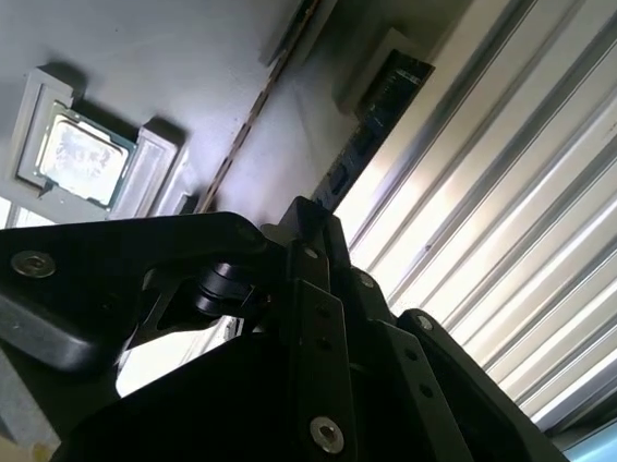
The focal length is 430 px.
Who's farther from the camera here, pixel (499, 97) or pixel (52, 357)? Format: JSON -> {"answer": "pixel (499, 97)"}
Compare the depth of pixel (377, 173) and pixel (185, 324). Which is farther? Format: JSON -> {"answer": "pixel (377, 173)"}
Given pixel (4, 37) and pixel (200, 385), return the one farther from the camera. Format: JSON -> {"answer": "pixel (4, 37)"}
